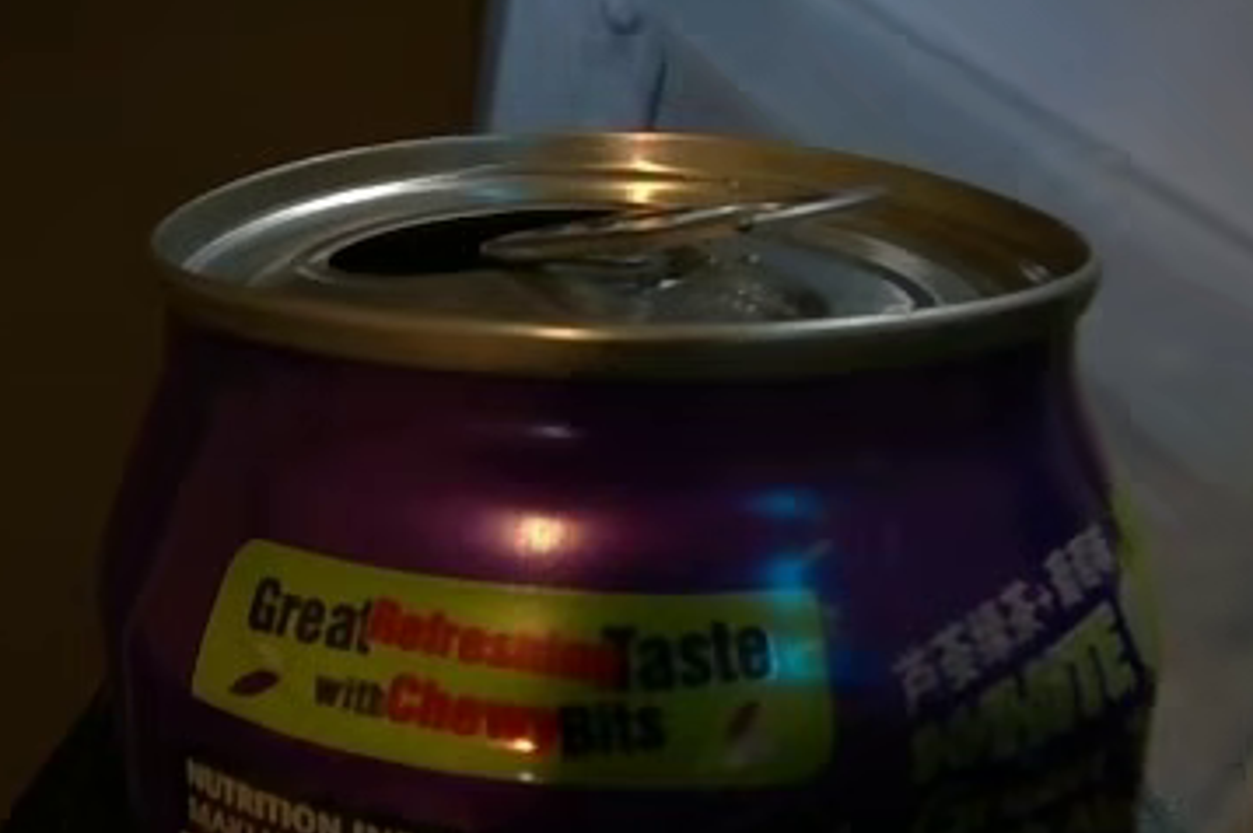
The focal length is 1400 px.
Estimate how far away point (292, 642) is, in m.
0.059
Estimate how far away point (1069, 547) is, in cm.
6.3
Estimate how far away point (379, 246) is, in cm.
7.8
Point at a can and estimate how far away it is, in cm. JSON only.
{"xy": [624, 610], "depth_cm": 5.6}
